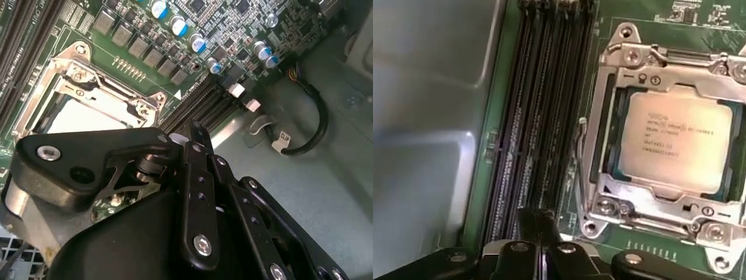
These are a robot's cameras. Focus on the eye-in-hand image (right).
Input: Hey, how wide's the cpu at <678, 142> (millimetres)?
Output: 43 mm or so.
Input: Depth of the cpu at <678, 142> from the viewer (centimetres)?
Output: The depth is 16.4 cm.
